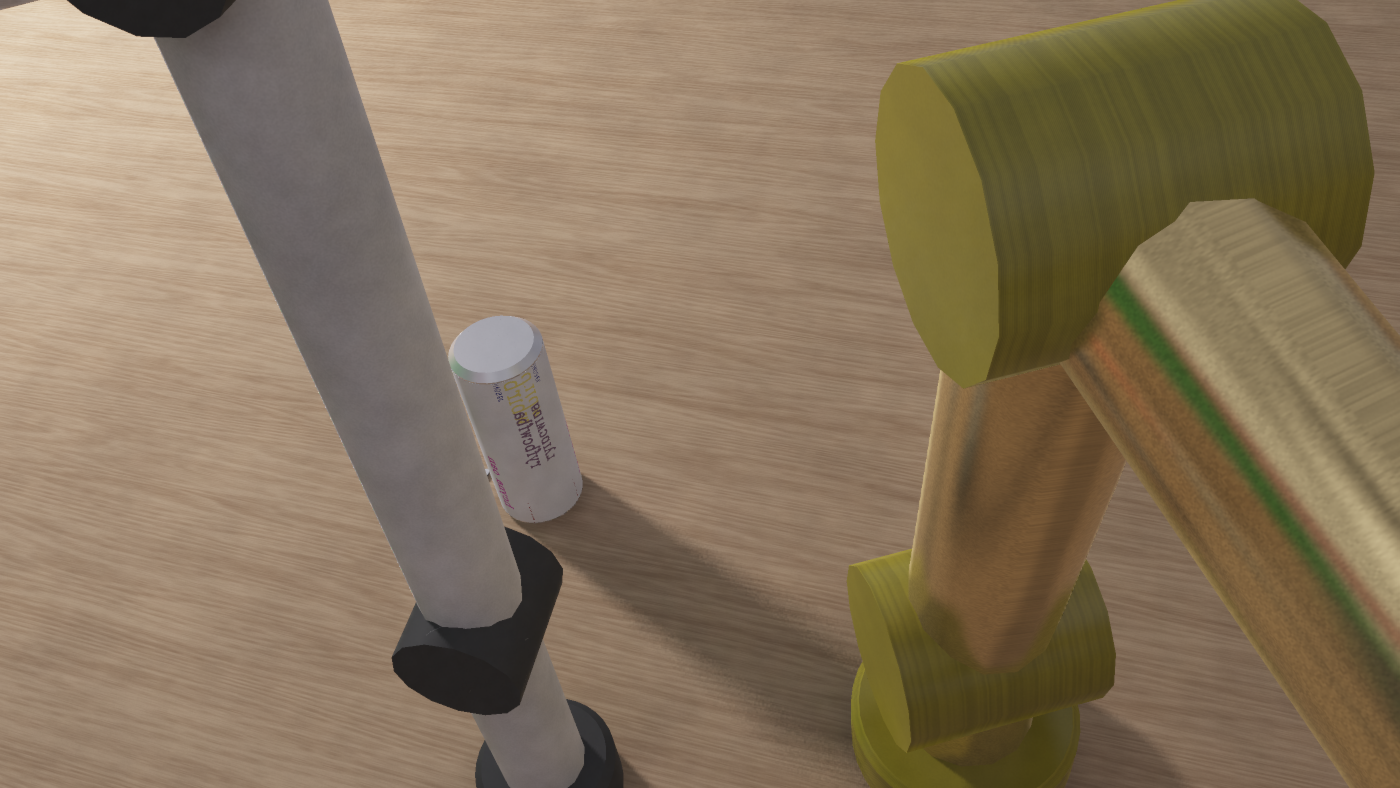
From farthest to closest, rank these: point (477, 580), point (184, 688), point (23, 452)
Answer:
point (23, 452) → point (184, 688) → point (477, 580)

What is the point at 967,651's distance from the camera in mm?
464

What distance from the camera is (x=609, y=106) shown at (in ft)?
3.387

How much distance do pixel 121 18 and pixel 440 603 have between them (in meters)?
0.244

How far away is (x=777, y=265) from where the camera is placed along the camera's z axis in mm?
860

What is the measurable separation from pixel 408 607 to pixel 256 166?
0.442 m

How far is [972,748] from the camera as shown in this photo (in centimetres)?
53.3

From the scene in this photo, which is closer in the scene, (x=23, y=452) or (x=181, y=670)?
(x=181, y=670)

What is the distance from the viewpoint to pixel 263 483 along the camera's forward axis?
76.4 cm

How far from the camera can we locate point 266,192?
0.957ft

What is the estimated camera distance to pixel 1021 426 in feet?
1.103

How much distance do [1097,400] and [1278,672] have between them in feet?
0.237

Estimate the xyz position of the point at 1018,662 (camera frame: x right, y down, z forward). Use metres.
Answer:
(0.130, 0.110, 0.469)

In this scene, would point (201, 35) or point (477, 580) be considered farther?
point (477, 580)

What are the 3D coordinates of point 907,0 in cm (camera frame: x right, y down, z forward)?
(19.9, -37.8, 110.5)

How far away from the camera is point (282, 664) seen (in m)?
0.665

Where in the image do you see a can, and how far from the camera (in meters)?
[517,417], 0.642 meters

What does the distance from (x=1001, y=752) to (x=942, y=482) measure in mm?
211
